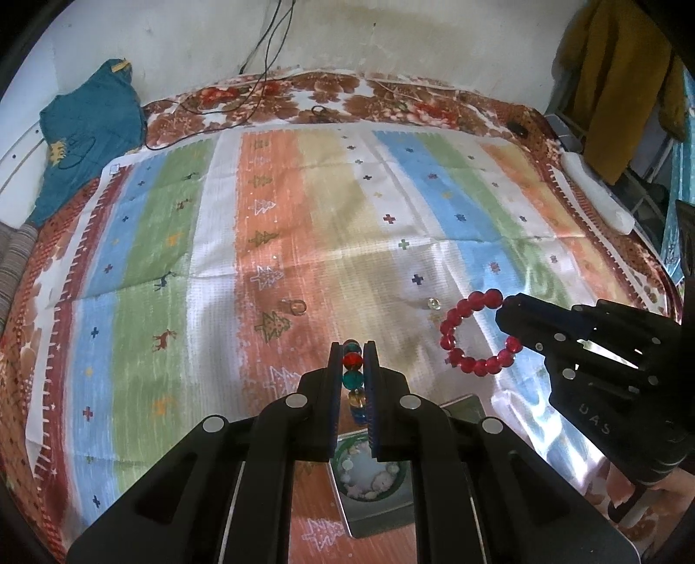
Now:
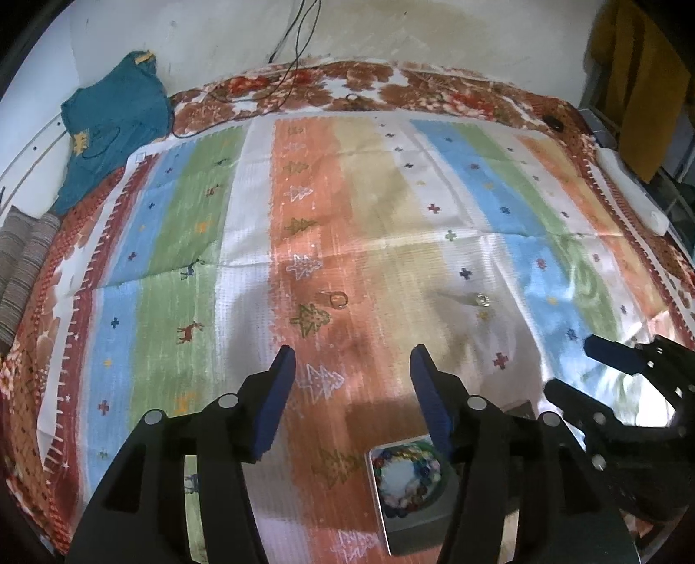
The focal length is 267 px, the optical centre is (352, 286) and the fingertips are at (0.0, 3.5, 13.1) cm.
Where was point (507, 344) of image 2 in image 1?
[459, 344]
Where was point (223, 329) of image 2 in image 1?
[194, 337]
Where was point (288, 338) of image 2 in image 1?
[253, 343]
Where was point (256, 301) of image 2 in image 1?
[223, 310]
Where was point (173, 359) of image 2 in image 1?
[150, 366]
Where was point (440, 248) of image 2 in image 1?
[393, 256]
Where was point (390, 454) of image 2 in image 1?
[348, 447]
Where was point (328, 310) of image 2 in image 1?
[288, 317]
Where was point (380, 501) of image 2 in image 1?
[339, 491]
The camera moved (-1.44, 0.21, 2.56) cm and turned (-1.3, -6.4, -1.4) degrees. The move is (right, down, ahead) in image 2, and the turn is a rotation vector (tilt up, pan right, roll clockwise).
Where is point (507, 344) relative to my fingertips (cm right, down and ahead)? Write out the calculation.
Match in image 1: (459, 344)
Lens distortion: too large to triangulate
Estimated depth ≈ 26.1 cm
Right of the camera ≈ 17.6 cm
Down from the camera ≈ 6.6 cm
Offset = (right, down, depth) - fingertips = (17.6, 6.6, 26.1) - (0.0, 3.5, 13.1) = (17.6, 3.1, 13.0) cm
Is that point where the fingertips would close? no
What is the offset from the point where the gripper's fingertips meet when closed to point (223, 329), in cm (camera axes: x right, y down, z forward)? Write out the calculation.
Match in image 1: (194, 337)
Lens distortion: too large to triangulate
Estimated depth ≈ 25.7 cm
Right of the camera ≈ -13.6 cm
Down from the camera ≈ 4.6 cm
Offset = (right, down, depth) - fingertips = (-13.6, 4.6, 25.7) - (0.0, 3.5, 13.1) = (-13.6, 1.1, 12.6) cm
Is that point where the fingertips would close? no
